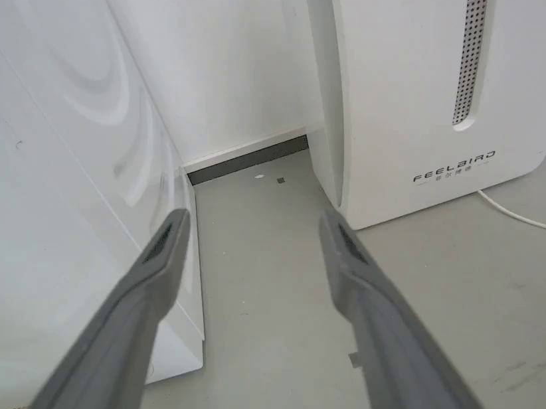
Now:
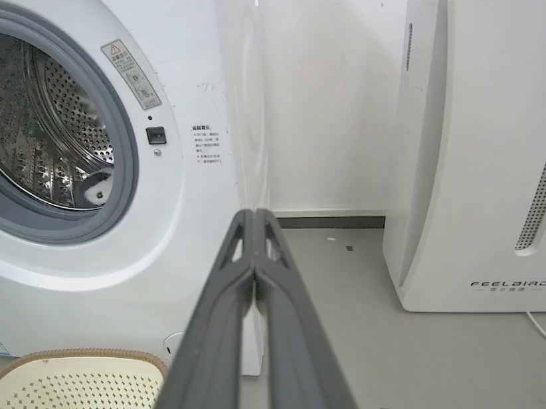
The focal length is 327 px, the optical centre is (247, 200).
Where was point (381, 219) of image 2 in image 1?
[303, 139]
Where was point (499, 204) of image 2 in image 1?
[424, 72]
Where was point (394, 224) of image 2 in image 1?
[317, 139]
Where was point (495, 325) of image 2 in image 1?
[449, 216]
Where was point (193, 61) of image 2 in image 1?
out of view
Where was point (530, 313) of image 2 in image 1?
[482, 191]
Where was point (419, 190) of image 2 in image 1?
[327, 84]
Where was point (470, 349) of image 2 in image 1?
[430, 251]
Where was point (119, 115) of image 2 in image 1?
out of view
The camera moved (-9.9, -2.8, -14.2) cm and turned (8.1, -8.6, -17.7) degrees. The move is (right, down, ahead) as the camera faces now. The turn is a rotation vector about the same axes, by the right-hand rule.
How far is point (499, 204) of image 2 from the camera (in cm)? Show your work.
Match in image 1: (424, 72)
Lens distortion: small
Corrected for the turn = (424, 72) rotated by (-8.1, 8.6, 17.7) degrees = (512, 182)
Disparity in y = 182 − 204 = -22 px
Pixels from centre = 182 − 200 = -18 px
Depth = (focal length × move down − pixels from centre × move ahead) ÷ disparity = (327 × (-2.8) − (-18) × (-14.2)) ÷ (-22) = (-915.6 − 255.6) ÷ (-22) = -1171.2 ÷ (-22) = 53.2 cm
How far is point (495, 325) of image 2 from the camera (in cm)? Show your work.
Match in image 1: (449, 216)
Lens distortion: too large to triangulate
Estimated depth ≈ 65.5 cm
